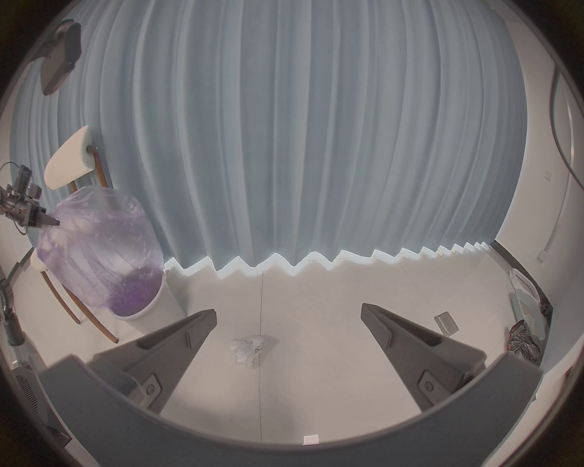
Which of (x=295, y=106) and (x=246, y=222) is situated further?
(x=246, y=222)

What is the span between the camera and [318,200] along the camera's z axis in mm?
672

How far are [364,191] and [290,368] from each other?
29.42 inches

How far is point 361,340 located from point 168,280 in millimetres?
935

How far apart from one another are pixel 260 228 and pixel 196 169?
350 mm

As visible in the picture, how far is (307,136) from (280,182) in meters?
0.208

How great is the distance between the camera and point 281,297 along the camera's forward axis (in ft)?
2.169

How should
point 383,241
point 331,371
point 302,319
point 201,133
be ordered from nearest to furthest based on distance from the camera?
point 331,371
point 201,133
point 302,319
point 383,241

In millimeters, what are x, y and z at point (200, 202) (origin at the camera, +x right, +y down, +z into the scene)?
(-346, -122, 547)

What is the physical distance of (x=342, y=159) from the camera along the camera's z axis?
0.560m

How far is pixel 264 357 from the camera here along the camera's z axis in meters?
0.448

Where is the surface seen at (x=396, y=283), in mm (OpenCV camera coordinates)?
(544, 254, 712)

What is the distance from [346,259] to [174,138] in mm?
1017

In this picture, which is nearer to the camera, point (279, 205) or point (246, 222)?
point (246, 222)

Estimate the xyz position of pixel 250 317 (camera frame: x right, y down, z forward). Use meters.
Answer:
(-0.164, 0.329, 0.574)

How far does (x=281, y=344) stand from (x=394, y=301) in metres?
0.536

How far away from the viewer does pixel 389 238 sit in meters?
0.790

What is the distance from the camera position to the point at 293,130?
1.550ft

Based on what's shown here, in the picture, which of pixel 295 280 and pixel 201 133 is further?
pixel 295 280

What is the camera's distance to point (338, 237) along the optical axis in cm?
72.5

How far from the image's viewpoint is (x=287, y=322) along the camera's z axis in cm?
56.4

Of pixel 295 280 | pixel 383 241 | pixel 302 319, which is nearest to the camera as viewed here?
pixel 302 319

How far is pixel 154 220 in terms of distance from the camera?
2.133 feet
